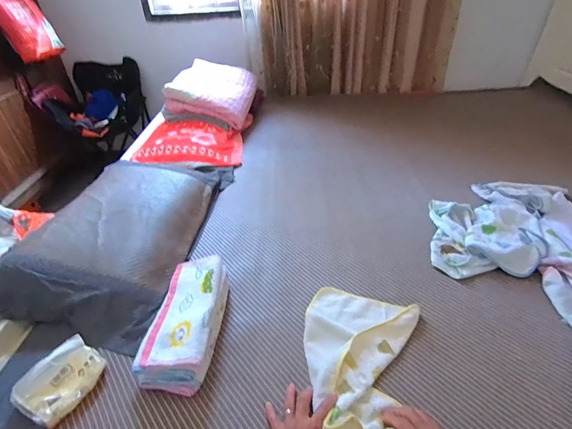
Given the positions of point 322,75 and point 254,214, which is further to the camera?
point 322,75

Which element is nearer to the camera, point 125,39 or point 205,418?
point 205,418

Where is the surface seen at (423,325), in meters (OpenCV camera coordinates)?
(0.291, 0.236, 0.690)

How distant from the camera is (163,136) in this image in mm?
1268

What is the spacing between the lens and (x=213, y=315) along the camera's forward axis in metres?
0.627

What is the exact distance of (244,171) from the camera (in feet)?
3.929

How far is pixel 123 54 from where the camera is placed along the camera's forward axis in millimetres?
1874

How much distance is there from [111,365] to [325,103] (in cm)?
164.1

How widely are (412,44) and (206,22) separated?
1150 mm

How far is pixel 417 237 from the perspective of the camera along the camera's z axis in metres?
0.867

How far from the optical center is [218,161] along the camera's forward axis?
1.206 m

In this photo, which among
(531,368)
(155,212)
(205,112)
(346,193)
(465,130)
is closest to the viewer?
(531,368)

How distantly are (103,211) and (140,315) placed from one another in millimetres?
309

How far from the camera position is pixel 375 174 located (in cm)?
115.2

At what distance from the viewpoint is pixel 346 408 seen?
1.734ft

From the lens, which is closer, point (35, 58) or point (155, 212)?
point (155, 212)

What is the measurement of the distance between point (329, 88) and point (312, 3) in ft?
1.434

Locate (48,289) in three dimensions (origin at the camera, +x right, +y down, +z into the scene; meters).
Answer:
(-0.503, 0.158, 0.648)

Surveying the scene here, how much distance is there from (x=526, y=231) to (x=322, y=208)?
1.709 ft

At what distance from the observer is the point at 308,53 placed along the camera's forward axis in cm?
172.9

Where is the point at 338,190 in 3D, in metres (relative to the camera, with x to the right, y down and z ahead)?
(0.175, -0.083, 1.085)

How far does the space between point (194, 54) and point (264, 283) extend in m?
1.628

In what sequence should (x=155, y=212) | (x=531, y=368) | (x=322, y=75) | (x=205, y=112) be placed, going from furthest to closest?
1. (x=322, y=75)
2. (x=205, y=112)
3. (x=155, y=212)
4. (x=531, y=368)
